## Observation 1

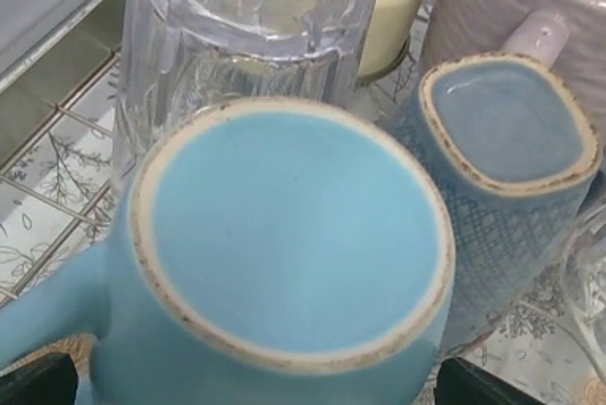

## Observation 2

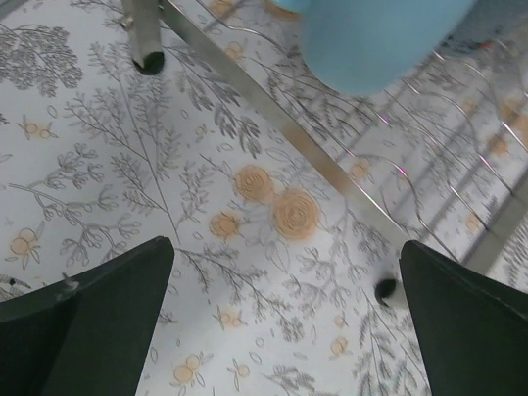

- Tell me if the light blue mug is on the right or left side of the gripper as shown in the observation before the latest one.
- right
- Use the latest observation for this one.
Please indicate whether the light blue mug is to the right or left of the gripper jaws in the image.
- right
